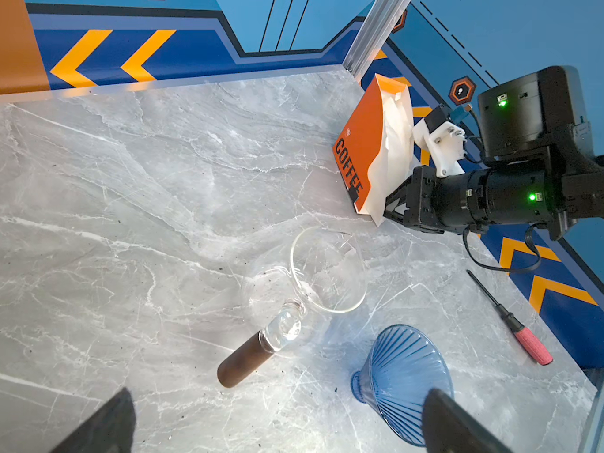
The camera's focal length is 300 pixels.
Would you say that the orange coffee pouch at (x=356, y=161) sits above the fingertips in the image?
yes

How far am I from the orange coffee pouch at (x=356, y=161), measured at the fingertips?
around 400 mm

